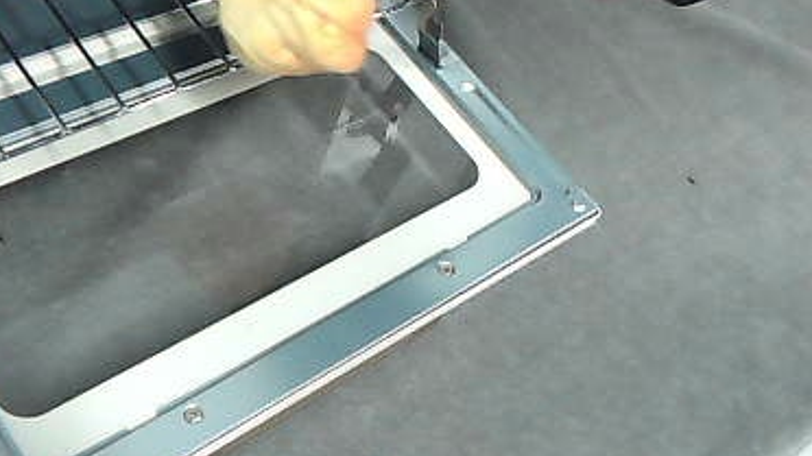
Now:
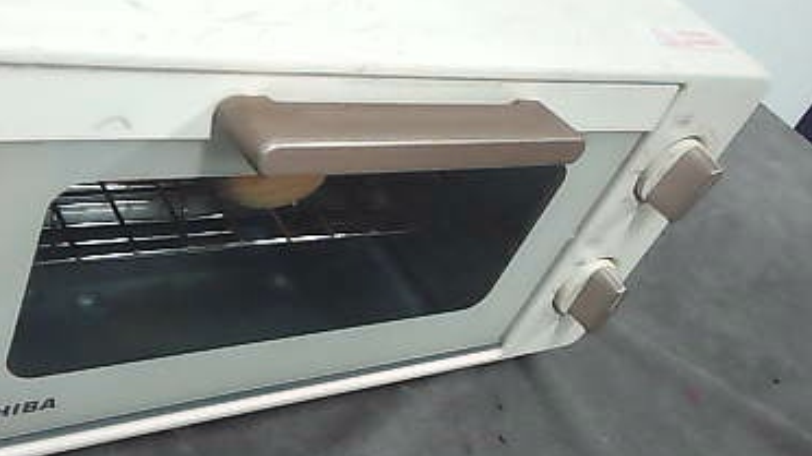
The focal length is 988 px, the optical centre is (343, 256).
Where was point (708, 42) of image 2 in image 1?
out of view
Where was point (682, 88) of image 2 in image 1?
out of view
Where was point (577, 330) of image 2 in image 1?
out of view
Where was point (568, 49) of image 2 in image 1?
out of view
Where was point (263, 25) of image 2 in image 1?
out of view
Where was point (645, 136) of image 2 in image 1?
out of view
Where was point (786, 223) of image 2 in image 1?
out of view
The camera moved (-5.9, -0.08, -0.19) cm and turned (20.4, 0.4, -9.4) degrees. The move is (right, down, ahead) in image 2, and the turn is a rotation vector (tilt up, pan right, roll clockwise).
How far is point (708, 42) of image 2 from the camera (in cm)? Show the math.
In image 1: out of view, so can't triangulate
Estimated depth ≈ 44.5 cm
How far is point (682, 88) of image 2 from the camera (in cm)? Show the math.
In image 1: out of view, so can't triangulate
Estimated depth ≈ 40.9 cm
